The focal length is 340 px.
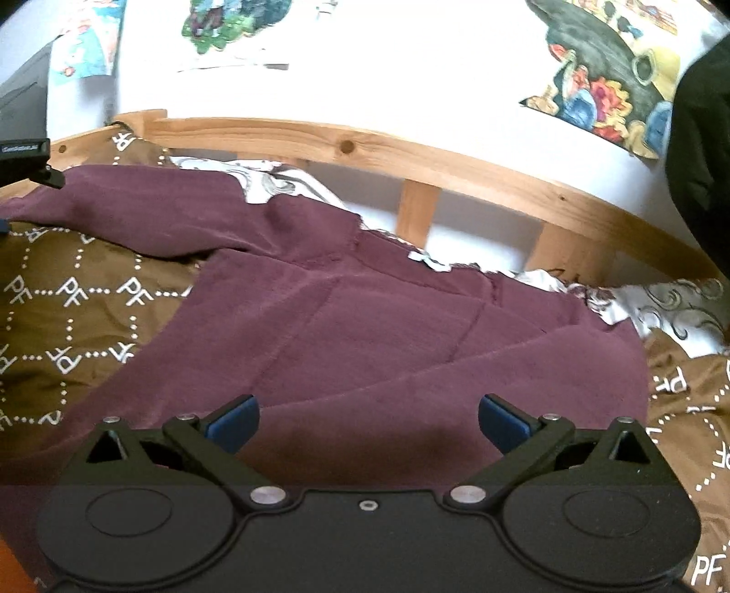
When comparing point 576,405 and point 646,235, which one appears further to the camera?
point 646,235

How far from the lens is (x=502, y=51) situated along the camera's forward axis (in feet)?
1.099

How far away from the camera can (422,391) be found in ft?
0.774

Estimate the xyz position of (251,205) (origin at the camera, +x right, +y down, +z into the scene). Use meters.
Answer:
(-0.139, -0.126, 0.366)

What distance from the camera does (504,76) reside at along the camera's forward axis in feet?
1.162

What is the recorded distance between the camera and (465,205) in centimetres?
43.0

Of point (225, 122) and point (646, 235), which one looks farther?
point (225, 122)

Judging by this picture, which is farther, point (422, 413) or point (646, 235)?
point (646, 235)

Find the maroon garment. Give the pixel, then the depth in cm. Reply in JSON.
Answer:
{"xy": [410, 319], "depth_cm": 27.7}

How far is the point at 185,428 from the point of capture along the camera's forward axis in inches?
3.07

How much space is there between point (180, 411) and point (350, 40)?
19.99 inches

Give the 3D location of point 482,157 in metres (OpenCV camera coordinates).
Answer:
(0.138, -0.193, 0.374)

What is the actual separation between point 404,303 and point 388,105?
1.034 ft

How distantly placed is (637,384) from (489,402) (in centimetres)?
18.8

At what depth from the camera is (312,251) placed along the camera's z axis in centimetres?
36.5

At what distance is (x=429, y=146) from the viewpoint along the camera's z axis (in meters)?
0.379

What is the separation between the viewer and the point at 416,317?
0.277m

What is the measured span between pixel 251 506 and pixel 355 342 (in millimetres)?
213
